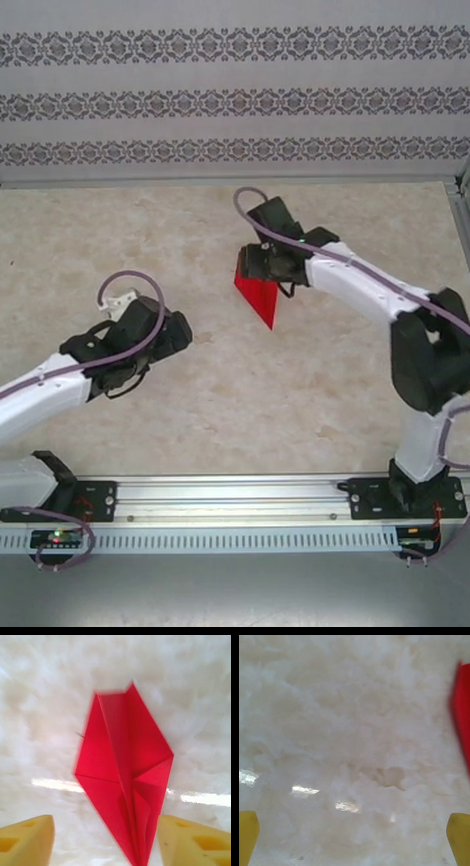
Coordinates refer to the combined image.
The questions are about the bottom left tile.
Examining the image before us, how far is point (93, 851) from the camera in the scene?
0.665 feet

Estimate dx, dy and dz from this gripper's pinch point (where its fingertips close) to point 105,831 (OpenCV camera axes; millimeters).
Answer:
(-7, 51, 111)

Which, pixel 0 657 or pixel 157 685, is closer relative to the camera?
pixel 157 685

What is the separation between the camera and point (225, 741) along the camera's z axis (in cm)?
20.2

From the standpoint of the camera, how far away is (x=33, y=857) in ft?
0.23

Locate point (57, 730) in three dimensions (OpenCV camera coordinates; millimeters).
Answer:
(-70, -24, 223)

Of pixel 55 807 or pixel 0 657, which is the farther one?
pixel 0 657

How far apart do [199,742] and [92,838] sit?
0.15 meters

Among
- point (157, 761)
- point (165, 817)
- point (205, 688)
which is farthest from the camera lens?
point (205, 688)

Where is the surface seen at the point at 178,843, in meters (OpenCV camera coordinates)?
(0.023, 0.034, 0.071)

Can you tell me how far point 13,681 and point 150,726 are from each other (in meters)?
0.18

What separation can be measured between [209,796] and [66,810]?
0.15m

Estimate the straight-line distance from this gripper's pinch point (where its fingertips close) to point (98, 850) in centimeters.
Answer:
13.2

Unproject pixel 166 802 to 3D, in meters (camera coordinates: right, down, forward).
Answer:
(0.053, 0.054, 0.201)

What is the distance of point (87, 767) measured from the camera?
0.21 meters

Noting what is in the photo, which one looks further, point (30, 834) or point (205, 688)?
point (205, 688)

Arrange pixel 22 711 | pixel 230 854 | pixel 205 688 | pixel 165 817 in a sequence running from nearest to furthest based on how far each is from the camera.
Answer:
pixel 230 854
pixel 165 817
pixel 205 688
pixel 22 711

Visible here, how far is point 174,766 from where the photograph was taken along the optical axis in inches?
8.05

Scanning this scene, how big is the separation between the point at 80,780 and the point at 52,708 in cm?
9.5

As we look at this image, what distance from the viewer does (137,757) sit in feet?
0.62

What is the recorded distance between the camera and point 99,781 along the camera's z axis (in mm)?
198

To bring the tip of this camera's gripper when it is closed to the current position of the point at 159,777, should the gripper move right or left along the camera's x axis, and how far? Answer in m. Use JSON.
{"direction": "right", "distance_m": 0.047}

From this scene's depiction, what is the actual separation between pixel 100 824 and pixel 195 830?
0.486 feet

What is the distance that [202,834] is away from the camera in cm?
7.1

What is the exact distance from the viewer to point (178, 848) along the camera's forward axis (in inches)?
2.78

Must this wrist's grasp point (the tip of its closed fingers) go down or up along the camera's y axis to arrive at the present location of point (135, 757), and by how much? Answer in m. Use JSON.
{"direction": "up", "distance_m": 0.029}

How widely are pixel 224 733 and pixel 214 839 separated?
161mm
